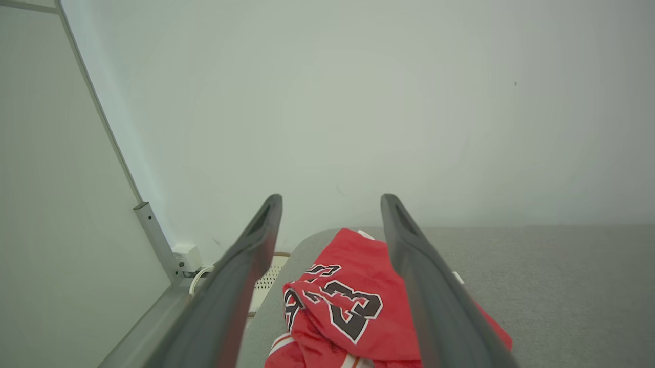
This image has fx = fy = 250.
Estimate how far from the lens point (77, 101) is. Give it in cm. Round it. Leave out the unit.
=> 58
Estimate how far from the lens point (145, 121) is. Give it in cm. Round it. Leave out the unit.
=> 72
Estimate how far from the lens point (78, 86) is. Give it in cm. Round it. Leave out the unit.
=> 58
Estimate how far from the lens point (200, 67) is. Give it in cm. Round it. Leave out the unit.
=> 62
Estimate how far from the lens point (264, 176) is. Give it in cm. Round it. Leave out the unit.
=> 68
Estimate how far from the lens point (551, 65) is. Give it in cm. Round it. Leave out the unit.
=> 45
